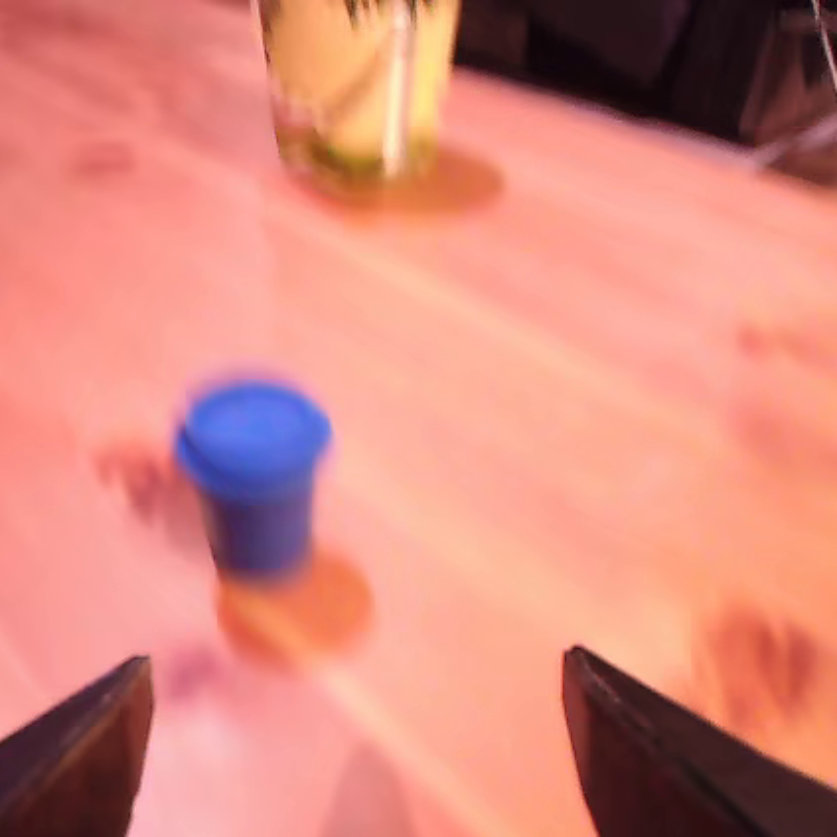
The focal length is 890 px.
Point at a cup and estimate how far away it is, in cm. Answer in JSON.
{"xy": [253, 439], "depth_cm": 19.3}
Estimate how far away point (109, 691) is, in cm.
11.5
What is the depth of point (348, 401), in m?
0.270
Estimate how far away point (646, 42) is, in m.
2.321
